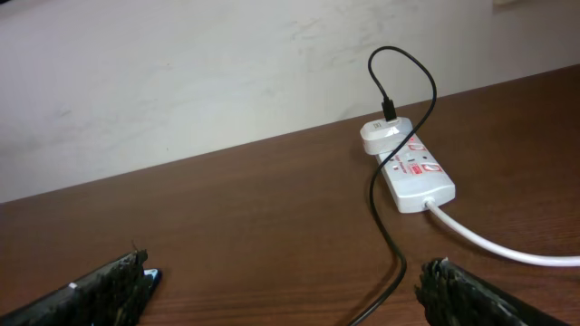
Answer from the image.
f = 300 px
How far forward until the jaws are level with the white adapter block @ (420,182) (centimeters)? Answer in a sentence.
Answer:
Only counting the approach direction, the white adapter block @ (420,182) is forward of the fingertip plane by 23.0 cm.
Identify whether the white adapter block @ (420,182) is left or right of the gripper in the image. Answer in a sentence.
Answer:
Measured against the claw, the white adapter block @ (420,182) lies right.
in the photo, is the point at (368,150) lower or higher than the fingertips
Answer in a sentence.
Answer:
The point at (368,150) is higher in the photo.
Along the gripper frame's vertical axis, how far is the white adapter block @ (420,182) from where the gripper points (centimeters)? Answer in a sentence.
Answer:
For the arm to point straight at the white adapter block @ (420,182), its up/down shift in the gripper frame is 9.1 cm down.
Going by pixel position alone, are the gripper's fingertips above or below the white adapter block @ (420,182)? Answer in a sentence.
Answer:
In the shot, the gripper's fingertips are below the white adapter block @ (420,182).
